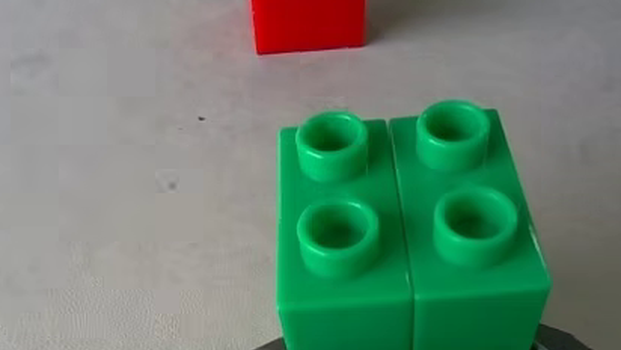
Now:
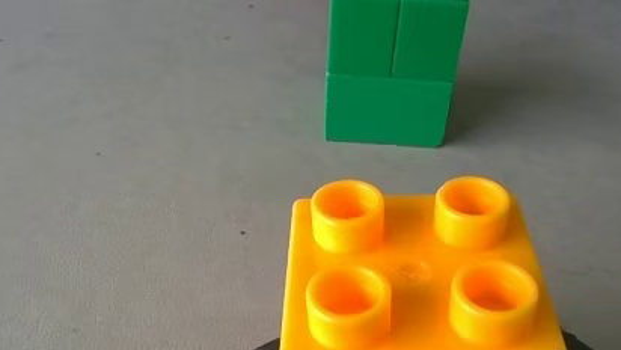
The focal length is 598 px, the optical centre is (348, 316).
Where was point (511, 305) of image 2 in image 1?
moved
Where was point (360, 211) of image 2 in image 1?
moved
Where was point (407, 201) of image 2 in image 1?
moved
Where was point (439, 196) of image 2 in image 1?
moved
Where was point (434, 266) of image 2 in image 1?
moved
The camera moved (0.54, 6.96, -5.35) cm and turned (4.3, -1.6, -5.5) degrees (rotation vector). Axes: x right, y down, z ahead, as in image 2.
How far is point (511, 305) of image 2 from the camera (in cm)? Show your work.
In image 1: it moved, so can't triangulate
Depth ≈ 7.2 cm
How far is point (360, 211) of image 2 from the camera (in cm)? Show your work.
In image 1: it moved, so can't triangulate
Depth ≈ 8.3 cm
